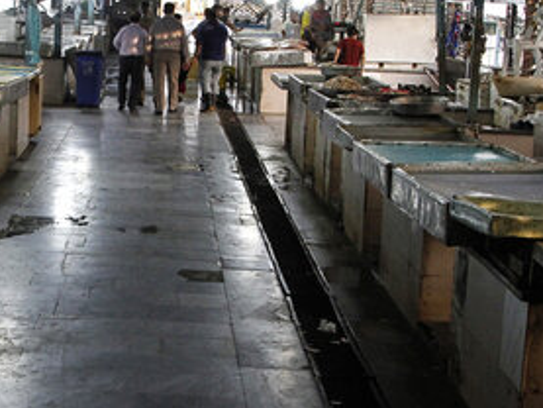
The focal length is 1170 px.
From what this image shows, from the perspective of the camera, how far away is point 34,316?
7.96 m

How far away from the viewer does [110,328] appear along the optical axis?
778 centimetres

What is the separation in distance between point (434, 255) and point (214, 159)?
307 inches

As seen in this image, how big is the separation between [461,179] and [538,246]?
6.55ft

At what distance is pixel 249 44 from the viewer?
2582 centimetres

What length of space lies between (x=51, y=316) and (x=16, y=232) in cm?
284

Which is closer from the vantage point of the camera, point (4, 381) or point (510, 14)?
point (4, 381)

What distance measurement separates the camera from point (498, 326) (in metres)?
6.17

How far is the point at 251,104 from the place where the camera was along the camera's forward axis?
22.4 metres

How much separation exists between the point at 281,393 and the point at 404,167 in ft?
5.80

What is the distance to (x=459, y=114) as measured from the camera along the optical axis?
1182 cm

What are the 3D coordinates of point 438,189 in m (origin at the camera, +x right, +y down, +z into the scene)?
(0.95, -0.08, 6.85)

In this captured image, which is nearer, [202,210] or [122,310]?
[122,310]

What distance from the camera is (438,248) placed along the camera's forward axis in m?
8.23

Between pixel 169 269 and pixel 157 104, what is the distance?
10973mm

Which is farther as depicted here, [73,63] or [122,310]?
[73,63]

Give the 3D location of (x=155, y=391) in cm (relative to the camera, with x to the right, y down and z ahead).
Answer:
(-66, 107, 661)

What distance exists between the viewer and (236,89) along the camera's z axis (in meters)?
26.5

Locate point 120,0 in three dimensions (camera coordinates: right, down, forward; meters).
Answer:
(-5.15, -6.94, 39.74)

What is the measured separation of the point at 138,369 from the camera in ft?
22.9

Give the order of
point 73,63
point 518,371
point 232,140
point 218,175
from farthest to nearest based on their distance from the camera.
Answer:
point 73,63, point 232,140, point 218,175, point 518,371

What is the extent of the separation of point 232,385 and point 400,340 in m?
1.72

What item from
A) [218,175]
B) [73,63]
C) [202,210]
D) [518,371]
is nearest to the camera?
[518,371]
